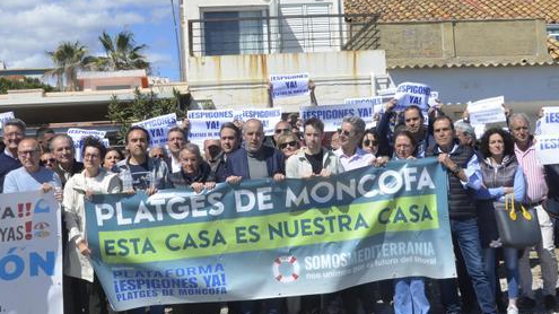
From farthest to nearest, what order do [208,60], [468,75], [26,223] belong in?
[468,75] > [208,60] > [26,223]

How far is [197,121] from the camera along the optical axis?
31.0 feet

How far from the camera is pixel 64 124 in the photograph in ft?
45.8

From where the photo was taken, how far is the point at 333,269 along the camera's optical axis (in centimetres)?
630

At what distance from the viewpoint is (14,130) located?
6915 mm

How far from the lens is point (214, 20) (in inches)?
584

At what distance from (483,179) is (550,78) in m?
13.7

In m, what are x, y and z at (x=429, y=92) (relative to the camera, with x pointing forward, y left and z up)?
(9.78, -2.08, 0.90)

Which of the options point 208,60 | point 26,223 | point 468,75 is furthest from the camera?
point 468,75

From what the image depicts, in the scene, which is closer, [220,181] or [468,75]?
[220,181]

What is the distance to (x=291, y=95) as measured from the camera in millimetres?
11154

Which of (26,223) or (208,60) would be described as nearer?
(26,223)

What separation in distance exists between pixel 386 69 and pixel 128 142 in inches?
422

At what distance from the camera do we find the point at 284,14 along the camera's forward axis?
59.2 ft

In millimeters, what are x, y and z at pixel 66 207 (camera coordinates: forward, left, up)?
(6080, 1881, -443)

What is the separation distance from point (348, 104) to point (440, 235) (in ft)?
12.1

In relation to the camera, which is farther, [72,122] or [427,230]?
[72,122]

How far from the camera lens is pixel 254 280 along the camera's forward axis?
245 inches

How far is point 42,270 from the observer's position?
6055mm

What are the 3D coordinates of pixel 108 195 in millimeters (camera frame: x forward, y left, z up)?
(6075, 1499, -342)

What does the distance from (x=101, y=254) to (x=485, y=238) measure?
3436 mm

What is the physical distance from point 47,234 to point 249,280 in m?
1.82

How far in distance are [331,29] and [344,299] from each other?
12.0m
